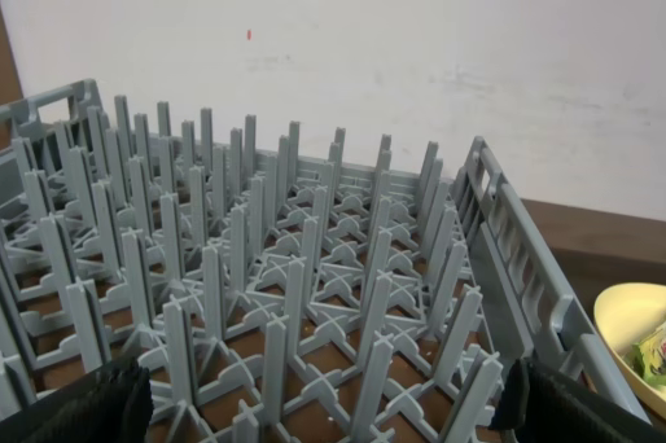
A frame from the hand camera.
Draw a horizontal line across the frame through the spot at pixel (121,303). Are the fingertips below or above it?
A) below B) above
A
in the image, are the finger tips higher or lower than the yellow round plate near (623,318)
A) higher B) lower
B
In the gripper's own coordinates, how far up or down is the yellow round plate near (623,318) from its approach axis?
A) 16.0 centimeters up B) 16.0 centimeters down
B
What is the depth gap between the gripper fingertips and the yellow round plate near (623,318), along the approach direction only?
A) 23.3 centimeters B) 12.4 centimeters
A
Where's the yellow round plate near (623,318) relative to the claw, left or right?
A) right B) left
A
